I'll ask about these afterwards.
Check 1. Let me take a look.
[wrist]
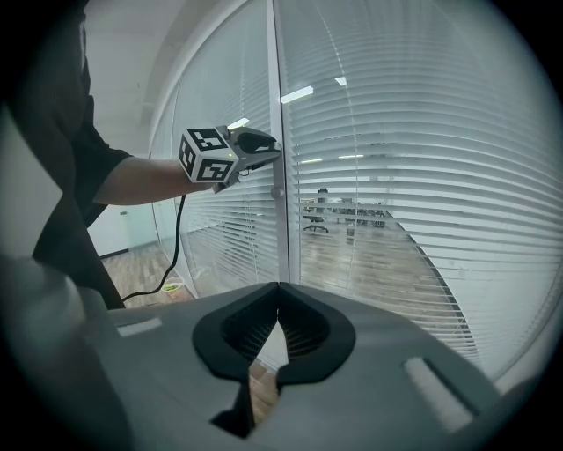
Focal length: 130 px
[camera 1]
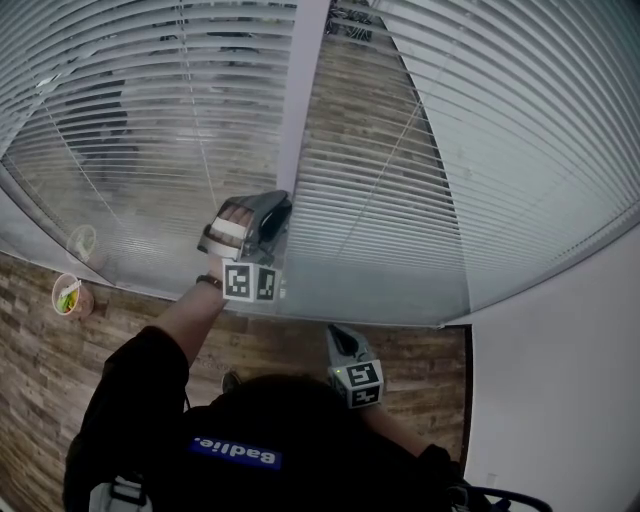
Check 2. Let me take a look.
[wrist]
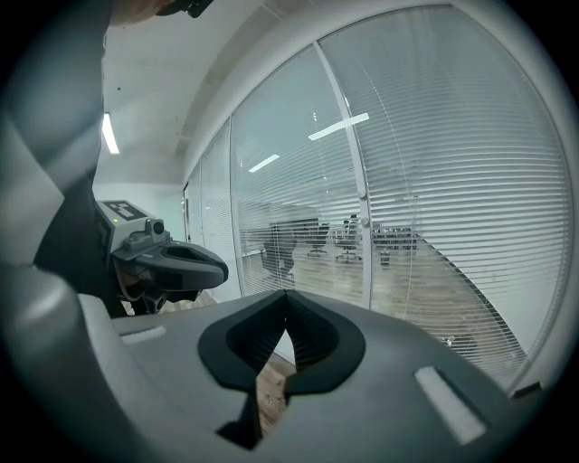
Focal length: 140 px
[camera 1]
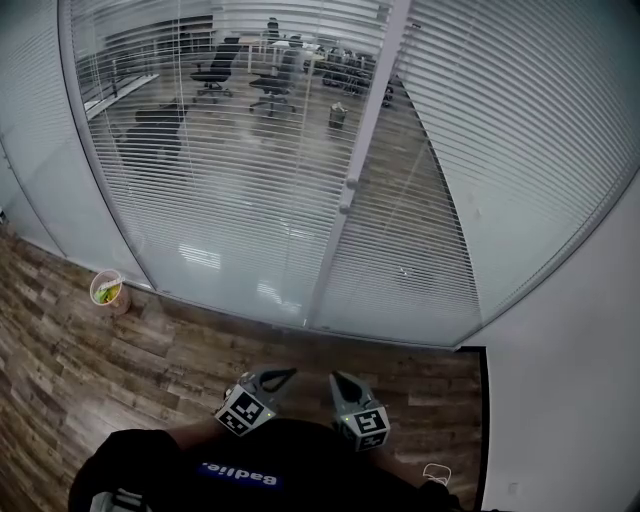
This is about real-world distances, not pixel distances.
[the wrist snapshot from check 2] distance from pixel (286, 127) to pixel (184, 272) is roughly 69 centimetres
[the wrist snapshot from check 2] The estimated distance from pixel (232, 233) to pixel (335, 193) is 73 centimetres.
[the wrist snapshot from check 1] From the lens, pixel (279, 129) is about 22 centimetres away.
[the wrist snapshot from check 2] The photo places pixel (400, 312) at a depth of 31 centimetres.
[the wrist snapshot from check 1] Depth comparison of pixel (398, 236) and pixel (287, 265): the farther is pixel (287, 265).
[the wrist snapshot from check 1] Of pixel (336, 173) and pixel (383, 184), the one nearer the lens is pixel (383, 184).
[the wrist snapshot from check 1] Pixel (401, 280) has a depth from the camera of 16 centimetres.
